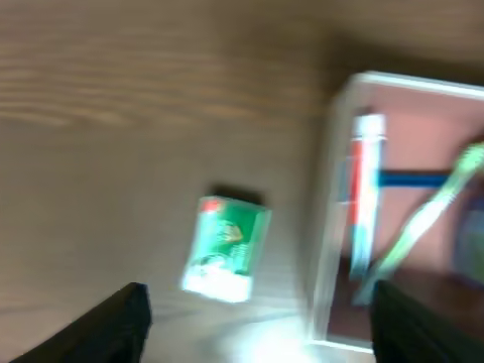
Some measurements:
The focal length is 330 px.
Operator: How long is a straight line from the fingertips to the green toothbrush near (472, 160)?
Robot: 299 mm
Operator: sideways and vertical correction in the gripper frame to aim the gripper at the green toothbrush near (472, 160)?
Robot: right: 207 mm, down: 43 mm
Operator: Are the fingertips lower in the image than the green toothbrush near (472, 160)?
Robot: yes
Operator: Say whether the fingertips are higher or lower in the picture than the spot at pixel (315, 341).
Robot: higher
